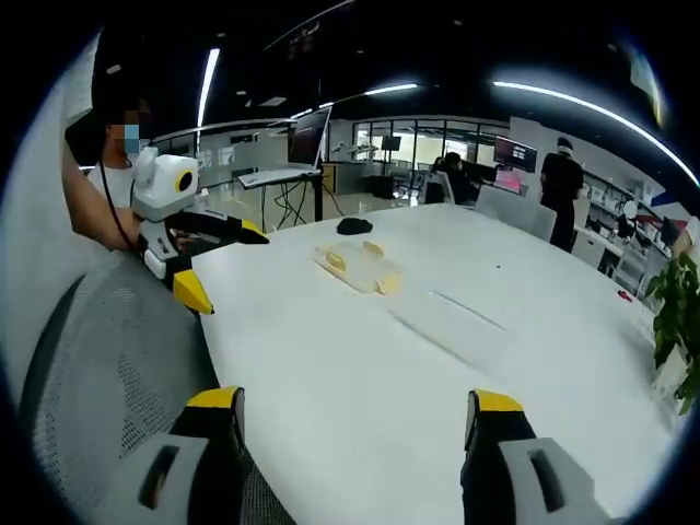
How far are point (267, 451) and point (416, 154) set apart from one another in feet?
18.335

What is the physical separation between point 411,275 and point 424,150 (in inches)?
207.70

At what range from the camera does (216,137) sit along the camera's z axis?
153.24 inches

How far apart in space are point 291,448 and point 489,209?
1.230m

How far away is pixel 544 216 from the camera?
76.6 centimetres

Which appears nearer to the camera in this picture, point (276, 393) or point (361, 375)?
point (276, 393)

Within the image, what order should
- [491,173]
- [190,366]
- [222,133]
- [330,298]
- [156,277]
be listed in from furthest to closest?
[222,133] > [491,173] > [330,298] > [190,366] > [156,277]

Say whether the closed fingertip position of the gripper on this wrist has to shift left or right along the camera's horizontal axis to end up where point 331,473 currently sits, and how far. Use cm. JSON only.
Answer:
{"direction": "left", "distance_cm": 2.8}

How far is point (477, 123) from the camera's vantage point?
3.587 meters

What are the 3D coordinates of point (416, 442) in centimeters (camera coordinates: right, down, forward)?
(5.9, 15.0, 16.7)

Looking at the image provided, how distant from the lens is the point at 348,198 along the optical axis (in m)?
4.443

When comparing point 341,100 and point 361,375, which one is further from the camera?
point 341,100

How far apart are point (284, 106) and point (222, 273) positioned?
5.687 meters

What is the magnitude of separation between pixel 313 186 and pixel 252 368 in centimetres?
85.8

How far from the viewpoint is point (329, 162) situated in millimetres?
4689

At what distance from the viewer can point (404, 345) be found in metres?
0.278

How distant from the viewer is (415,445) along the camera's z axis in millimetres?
164

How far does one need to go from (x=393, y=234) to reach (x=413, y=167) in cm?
482.9

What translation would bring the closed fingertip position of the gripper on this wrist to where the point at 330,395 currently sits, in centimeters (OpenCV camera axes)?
(-3.3, 6.4, 8.7)

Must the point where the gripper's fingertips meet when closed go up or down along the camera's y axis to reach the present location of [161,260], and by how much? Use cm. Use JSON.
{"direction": "up", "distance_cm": 7.3}

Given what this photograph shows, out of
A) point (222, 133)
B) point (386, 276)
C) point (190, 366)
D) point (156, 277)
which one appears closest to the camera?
point (156, 277)

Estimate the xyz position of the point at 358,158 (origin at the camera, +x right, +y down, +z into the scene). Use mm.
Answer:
(153, -2901, 4978)

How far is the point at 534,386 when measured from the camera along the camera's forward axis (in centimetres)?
20.0

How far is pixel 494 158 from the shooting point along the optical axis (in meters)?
2.242

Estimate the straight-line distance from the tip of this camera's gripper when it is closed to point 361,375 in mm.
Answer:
122

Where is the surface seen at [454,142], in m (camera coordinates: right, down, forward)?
(2.272, -3.025, 4.086)

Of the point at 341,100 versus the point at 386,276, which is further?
the point at 341,100
